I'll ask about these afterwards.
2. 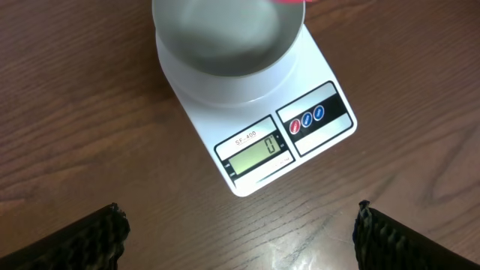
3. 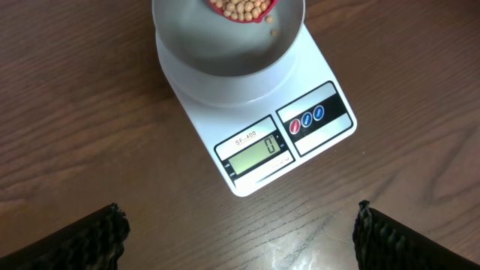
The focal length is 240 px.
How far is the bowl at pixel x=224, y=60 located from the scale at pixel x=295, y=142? roughly 10.9 centimeters
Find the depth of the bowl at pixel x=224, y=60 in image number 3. roughly 22.8 centimeters
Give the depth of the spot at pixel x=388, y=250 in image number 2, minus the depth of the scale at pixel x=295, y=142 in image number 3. -17.6 centimeters
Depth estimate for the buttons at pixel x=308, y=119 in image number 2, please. roughly 25.4 centimeters
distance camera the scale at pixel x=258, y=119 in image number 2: roughly 24.8 centimeters
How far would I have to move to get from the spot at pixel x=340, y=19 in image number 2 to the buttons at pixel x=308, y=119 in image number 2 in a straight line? roughly 12.9 centimeters
